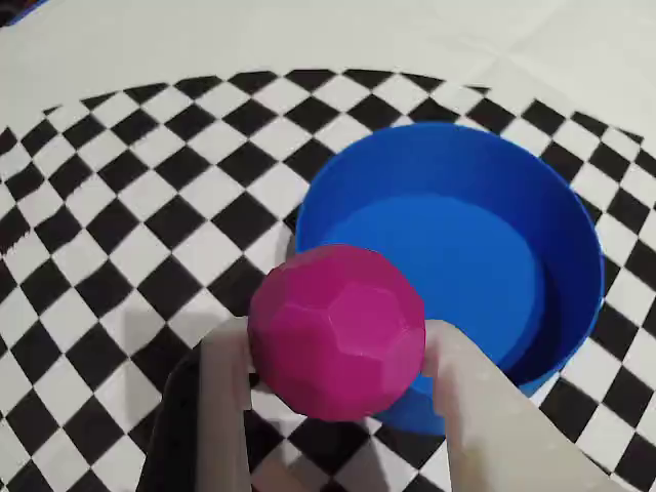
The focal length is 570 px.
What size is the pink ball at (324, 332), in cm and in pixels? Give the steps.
Actual size: about 3.6 cm
Edge pixels: (249, 332), (424, 332)
Size in pixels = 424 - 249 = 175 px
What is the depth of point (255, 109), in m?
0.250
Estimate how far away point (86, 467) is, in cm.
15.7
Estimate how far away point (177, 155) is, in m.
0.233
